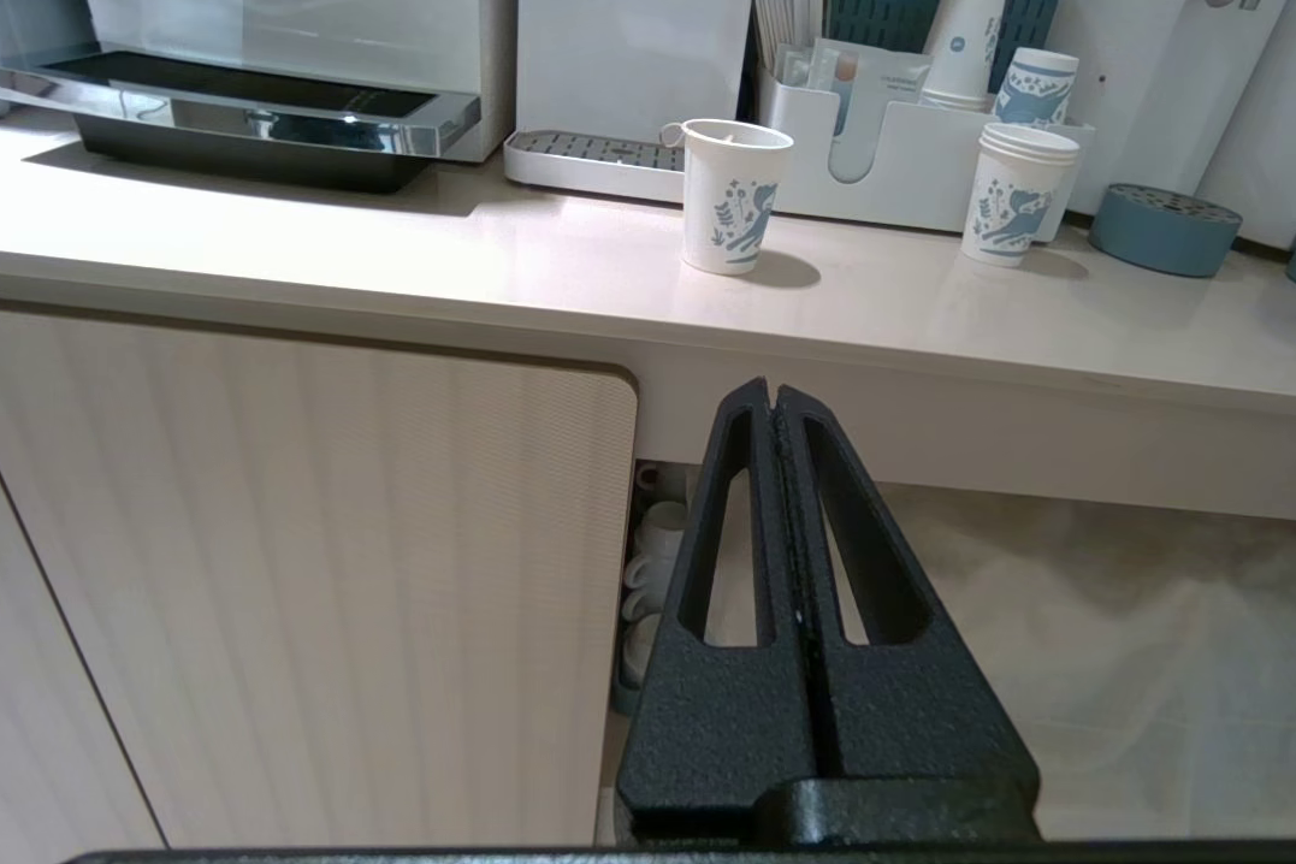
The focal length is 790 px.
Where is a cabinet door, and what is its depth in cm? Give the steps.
Pixel: (282, 563)
Edge pixels: (46, 570), (609, 629)
Size in the image = √((609 - 46)² + (629 - 570)²) = 566 px
Actual size ≈ 40.3 cm
Depth = focal length × actual size / size in the image = 790 × 40.3 / 566 = 56.2 cm
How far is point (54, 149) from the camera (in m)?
0.581
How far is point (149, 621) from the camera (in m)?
0.586
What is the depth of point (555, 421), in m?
0.500
